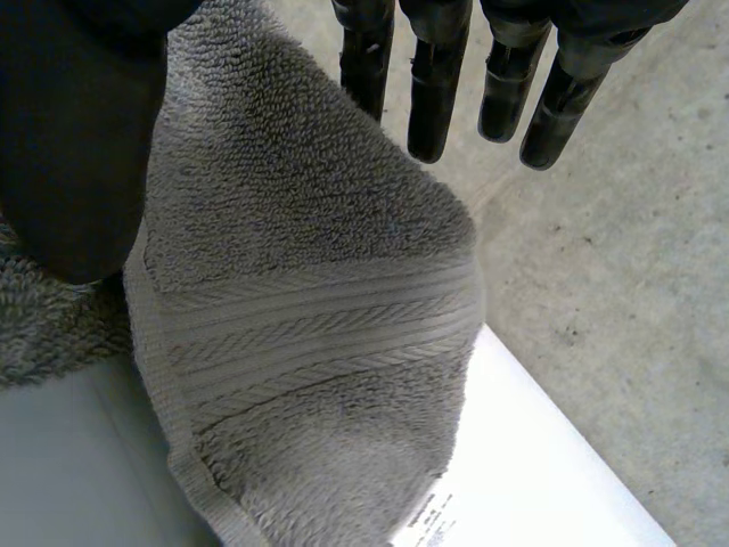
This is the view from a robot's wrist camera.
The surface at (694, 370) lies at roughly 50 cm from the camera.
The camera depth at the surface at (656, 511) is 51 cm.
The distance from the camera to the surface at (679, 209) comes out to 52 cm.
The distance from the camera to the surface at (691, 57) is 52 cm.
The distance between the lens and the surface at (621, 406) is 53 cm.
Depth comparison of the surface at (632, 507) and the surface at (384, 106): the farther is the surface at (384, 106).
